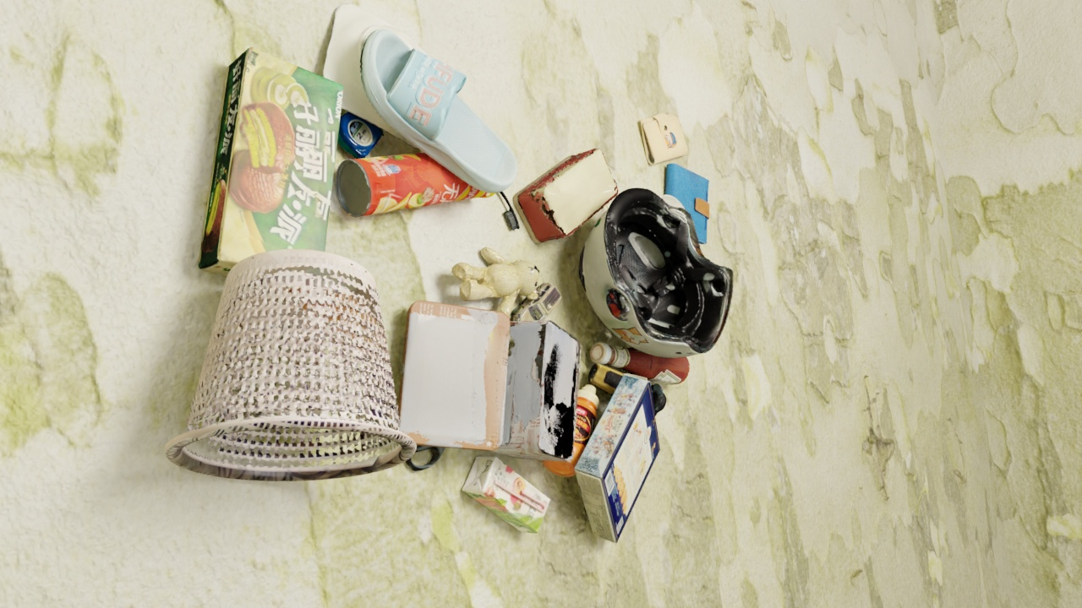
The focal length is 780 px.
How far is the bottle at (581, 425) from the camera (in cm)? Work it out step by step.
Opposite edges: (595, 388), (552, 473)
True span ~ 14.0 cm
Span in pixels = sqrt((595 - 552)**2 + (473 - 388)**2) = 95 px
Distance = focal length * true span / span in pixels = 780 * 14.0 / 95 = 114.9 cm
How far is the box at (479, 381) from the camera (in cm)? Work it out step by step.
Opposite edges: (403, 365), (578, 388)
True span ~ 22.6 cm
Span in pixels = sqrt((578 - 403)**2 + (388 - 365)**2) = 177 px
Distance = focal length * true span / span in pixels = 780 * 22.6 / 177 = 99.6 cm
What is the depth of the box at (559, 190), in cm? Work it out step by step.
Opposite edges: (524, 226), (609, 167)
True span ~ 15.6 cm
Span in pixels = sqrt((609 - 524)**2 + (226 - 167)**2) = 103 px
Distance = focal length * true span / span in pixels = 780 * 15.6 / 103 = 118.1 cm
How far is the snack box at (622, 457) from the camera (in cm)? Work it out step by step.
Opposite edges: (650, 386), (588, 521)
True span ~ 22.0 cm
Span in pixels = sqrt((650 - 588)**2 + (521 - 386)**2) = 149 px
Distance = focal length * true span / span in pixels = 780 * 22.0 / 149 = 115.2 cm
